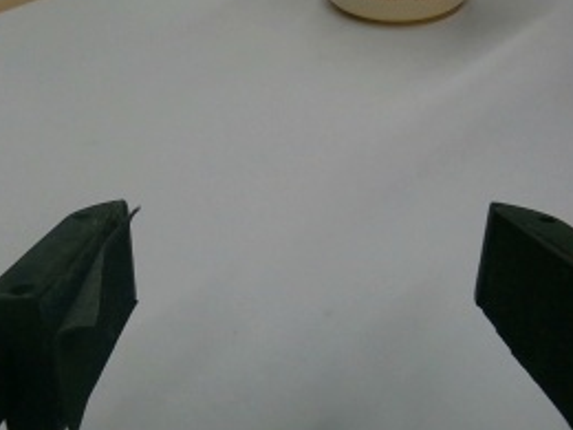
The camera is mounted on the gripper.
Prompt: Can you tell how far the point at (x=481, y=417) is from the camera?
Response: The camera is 14.4 cm from the point at (x=481, y=417).

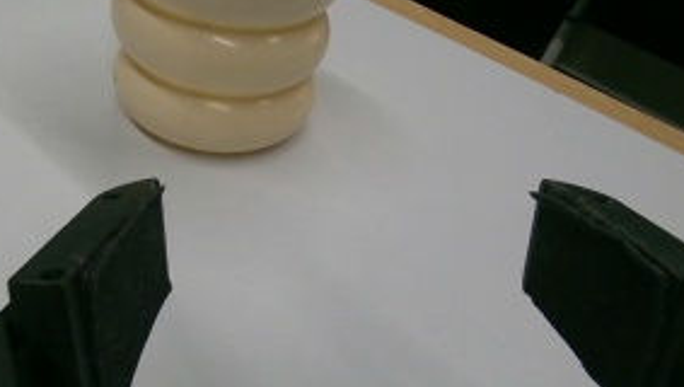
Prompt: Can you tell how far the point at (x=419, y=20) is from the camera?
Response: The camera is 49.7 cm from the point at (x=419, y=20).

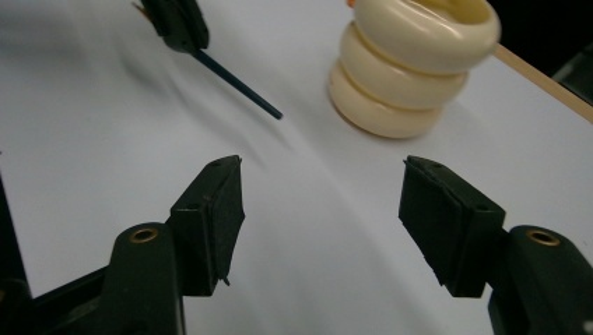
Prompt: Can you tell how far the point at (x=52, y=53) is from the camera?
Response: The camera is 23.9 cm from the point at (x=52, y=53).

